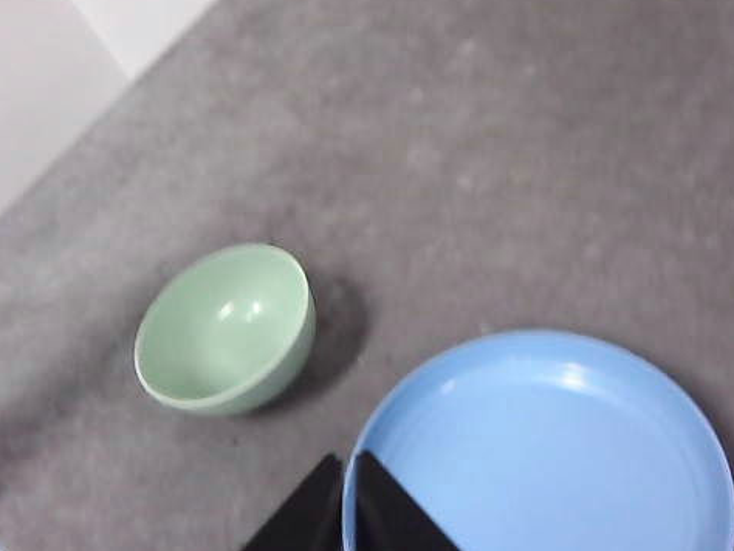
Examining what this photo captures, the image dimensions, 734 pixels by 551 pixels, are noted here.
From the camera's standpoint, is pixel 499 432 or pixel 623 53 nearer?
pixel 499 432

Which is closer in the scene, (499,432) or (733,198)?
(499,432)

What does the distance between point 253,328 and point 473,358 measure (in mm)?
183

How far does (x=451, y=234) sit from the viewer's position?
0.525 m

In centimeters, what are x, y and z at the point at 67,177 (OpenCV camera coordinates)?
(-33.6, -11.0, 78.1)

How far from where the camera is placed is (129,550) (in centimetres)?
44.9

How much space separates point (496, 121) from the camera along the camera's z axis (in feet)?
1.918

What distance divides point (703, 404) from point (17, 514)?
468mm

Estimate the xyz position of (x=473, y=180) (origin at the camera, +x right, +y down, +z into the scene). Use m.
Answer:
(0.083, -0.074, 0.552)

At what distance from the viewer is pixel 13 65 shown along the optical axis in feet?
4.239

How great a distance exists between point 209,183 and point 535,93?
30.9 centimetres

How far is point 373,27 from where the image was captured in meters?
0.745

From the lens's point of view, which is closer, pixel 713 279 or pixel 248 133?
pixel 713 279

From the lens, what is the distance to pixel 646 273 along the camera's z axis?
44.7 cm

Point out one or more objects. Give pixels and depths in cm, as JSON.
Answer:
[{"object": "green bowl", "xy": [226, 328], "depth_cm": 54.4}, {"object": "blue plate", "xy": [550, 494], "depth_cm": 37.8}]

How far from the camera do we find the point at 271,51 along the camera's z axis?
0.792m

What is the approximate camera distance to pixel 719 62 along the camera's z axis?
538 millimetres

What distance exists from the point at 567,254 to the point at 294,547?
1.377ft
